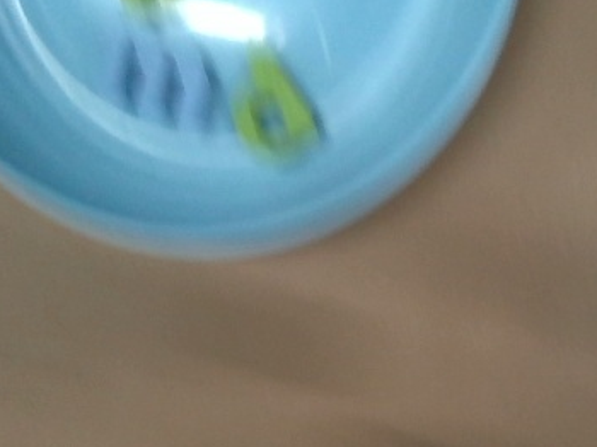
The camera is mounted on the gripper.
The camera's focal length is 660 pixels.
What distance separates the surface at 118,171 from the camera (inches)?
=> 9.2 inches.
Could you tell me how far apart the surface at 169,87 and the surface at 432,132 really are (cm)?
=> Best guess: 8.8 centimeters.
